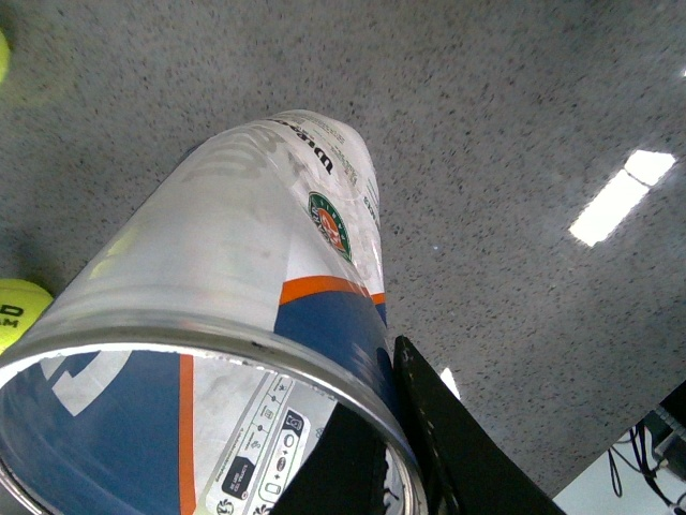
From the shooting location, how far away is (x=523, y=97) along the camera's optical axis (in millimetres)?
277

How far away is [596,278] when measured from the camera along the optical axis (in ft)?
0.990

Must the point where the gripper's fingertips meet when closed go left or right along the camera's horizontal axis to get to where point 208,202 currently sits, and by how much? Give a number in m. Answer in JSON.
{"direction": "left", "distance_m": 0.036}

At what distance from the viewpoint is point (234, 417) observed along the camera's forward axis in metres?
0.126

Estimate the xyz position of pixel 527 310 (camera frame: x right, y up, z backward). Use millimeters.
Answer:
(136, -34, -313)

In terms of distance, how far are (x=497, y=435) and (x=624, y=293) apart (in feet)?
0.473

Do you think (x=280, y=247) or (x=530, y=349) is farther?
(x=530, y=349)

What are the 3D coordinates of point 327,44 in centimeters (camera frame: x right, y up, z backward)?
(-1.0, 14.5, -28.1)

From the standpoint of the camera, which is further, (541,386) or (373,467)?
(541,386)

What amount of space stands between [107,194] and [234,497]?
11.08 inches

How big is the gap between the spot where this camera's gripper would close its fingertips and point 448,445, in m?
0.037

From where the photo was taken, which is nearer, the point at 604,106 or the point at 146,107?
the point at 604,106

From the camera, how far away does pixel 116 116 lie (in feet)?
1.013

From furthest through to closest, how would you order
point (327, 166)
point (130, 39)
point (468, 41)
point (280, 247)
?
1. point (130, 39)
2. point (468, 41)
3. point (327, 166)
4. point (280, 247)

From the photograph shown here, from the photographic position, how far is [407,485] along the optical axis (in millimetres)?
75

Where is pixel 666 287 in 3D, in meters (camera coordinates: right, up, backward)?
(0.228, -0.016, -0.298)

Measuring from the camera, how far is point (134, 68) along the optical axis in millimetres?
299

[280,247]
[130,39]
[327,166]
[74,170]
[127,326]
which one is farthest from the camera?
[74,170]

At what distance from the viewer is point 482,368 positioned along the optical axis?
1.074 ft

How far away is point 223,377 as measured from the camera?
5.10 inches

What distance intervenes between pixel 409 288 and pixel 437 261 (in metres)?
0.028

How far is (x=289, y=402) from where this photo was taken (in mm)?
130

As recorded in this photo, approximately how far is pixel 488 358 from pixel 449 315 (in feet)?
0.150

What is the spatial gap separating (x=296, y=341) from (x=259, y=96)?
0.878 feet

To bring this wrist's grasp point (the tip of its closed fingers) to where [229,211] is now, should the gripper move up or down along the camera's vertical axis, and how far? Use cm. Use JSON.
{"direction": "up", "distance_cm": 3.2}

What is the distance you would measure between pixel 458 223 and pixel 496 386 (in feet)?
0.433

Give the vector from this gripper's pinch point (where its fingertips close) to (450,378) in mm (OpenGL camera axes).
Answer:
(75, -67, -230)
